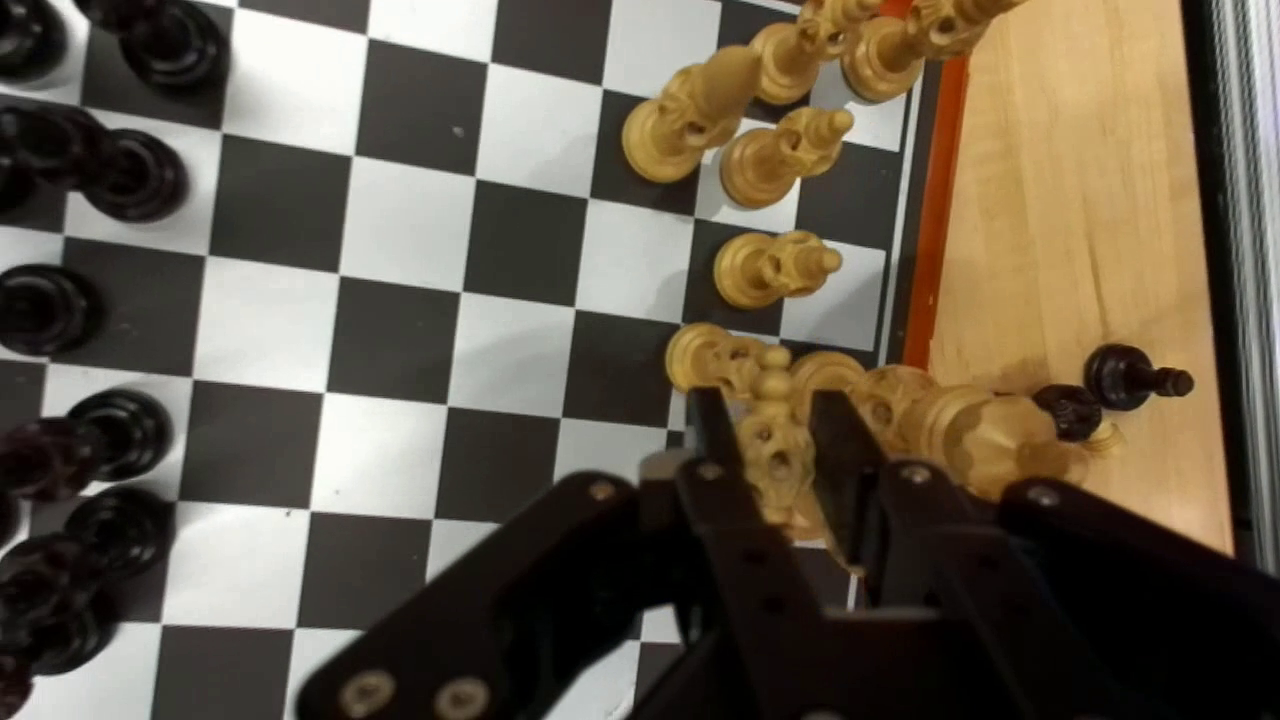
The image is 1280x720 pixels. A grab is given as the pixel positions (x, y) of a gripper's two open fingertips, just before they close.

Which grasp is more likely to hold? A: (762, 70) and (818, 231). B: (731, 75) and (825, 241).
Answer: A

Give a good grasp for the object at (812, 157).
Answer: [[767, 78], [814, 222]]

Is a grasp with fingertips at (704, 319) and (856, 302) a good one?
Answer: No

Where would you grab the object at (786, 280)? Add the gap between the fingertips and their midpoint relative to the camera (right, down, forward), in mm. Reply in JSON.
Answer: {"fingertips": [[692, 285], [862, 251]], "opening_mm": 61, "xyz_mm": [45, -30, 238]}

